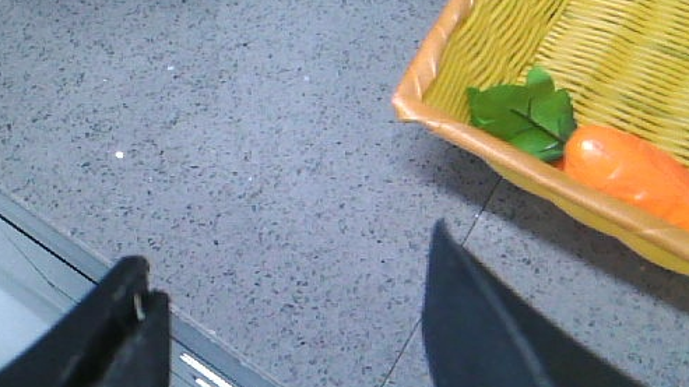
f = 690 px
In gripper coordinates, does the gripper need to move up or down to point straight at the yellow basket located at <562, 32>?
Move the gripper down.
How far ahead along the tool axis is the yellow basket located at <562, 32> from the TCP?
29.4 centimetres ahead.
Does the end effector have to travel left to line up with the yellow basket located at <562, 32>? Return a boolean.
False
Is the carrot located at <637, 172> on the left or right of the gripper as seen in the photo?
I'm going with right.
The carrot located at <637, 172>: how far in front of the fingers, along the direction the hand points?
Estimated 18.1 centimetres.
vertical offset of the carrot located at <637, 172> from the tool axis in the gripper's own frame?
It's 6.2 centimetres down.
